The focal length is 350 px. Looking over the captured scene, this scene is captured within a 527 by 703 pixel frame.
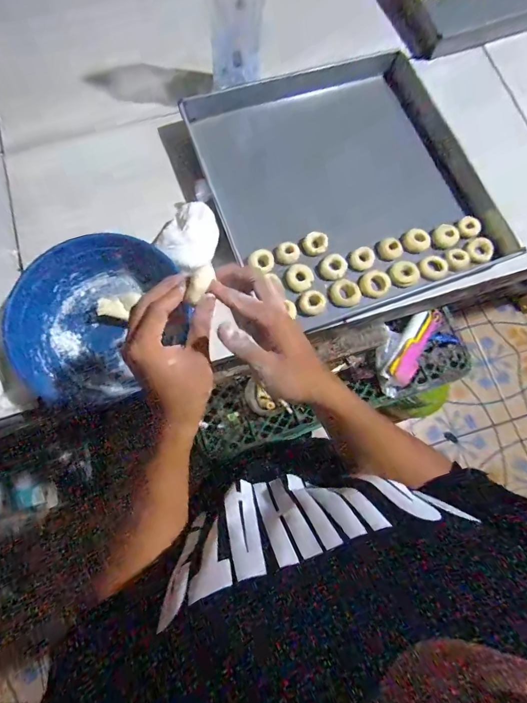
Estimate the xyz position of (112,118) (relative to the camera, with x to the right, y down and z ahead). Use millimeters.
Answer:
(-304, -466, 686)

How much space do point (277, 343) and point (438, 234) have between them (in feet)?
1.52

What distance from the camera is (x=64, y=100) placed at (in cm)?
63.0

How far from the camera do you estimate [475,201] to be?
0.66 m

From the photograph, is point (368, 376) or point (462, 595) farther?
point (368, 376)

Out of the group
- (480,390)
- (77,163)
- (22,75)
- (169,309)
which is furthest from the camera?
(480,390)

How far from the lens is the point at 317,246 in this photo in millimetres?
623

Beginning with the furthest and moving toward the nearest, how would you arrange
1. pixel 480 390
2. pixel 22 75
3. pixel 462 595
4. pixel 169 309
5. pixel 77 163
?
pixel 480 390 > pixel 77 163 > pixel 22 75 > pixel 169 309 > pixel 462 595

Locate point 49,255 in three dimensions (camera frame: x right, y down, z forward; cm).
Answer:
(-31.2, -13.9, 49.4)

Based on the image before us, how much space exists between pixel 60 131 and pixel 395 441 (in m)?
0.78

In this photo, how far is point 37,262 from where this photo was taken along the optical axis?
492 mm

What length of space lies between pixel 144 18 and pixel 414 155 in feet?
1.85

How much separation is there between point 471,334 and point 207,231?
1.36m

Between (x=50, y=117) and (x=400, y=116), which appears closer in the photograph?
(x=50, y=117)

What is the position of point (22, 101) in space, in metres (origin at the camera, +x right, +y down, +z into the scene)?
(-0.424, -0.441, 0.592)

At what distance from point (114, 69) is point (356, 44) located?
57.6 centimetres

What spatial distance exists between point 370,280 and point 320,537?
44.4 cm

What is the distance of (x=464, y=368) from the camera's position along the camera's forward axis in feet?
2.56

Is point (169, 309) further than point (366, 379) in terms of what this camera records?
No

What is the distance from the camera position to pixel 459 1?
0.80 meters

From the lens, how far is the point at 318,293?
59.7cm

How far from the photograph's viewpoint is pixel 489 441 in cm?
154.7

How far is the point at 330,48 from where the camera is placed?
87.8 centimetres
